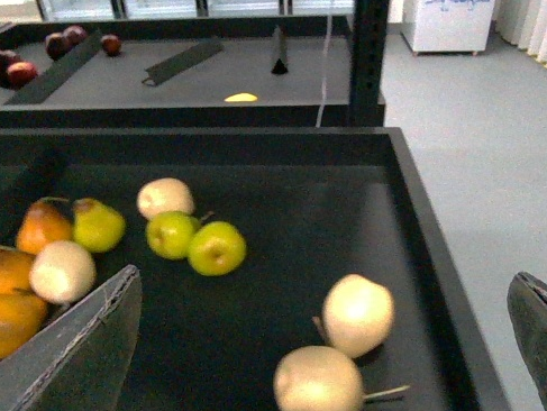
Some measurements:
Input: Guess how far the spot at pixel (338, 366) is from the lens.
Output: Around 17.5in
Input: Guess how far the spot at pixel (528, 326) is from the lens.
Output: Around 3.6in
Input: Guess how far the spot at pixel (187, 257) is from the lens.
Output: Around 26.5in
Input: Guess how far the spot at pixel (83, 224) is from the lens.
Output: Around 26.5in
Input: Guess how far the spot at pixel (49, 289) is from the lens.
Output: Around 22.6in
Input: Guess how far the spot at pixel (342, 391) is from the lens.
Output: Around 16.8in
